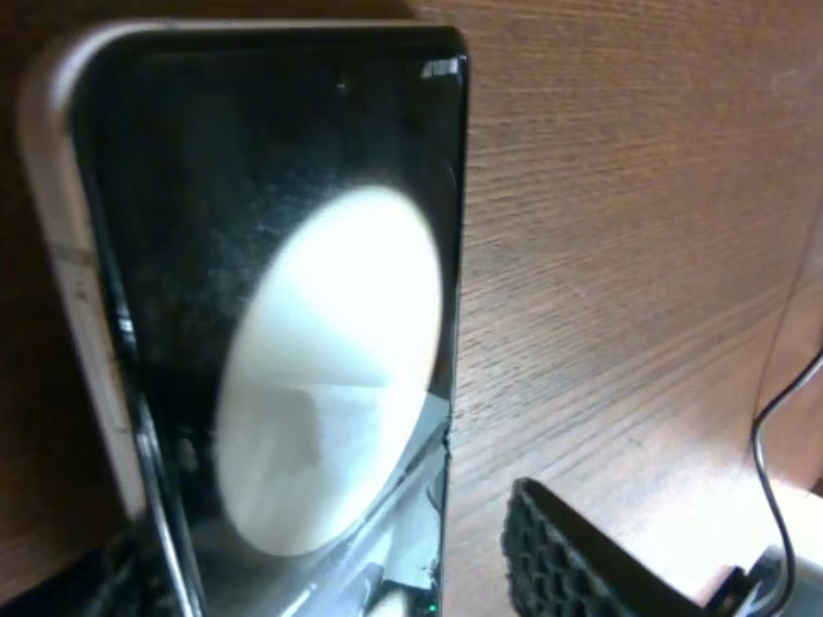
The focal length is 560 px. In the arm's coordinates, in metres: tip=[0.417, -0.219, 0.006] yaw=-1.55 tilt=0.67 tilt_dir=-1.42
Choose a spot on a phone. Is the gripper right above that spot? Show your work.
Phone: at (244, 146)
Going straight down, the gripper lands at: (307, 452)
Error right in the picture ≈ -0.020 m
Error up in the picture ≈ 0.060 m
Picture right, in the arm's axes = (cos(yaw), sin(yaw)) = (cos(-1.55), sin(-1.55)) = (0.021, -1.000)
Picture up, in the arm's axes = (-sin(yaw), cos(yaw)) = (1.000, 0.021)
Move = error right × picture right + error up × picture up = -0.020 × (0.021, -1.000) + 0.060 × (1.000, 0.021) = (0.060, 0.021) m
New position = tip + move = (0.417, -0.219) + (0.060, 0.021) = (0.477, -0.198) m
Distance to move = √(0.060² + 0.021²) = 0.064 m
Lined up (within 0.02 m)? 0.064 ≥ 0.02, so no
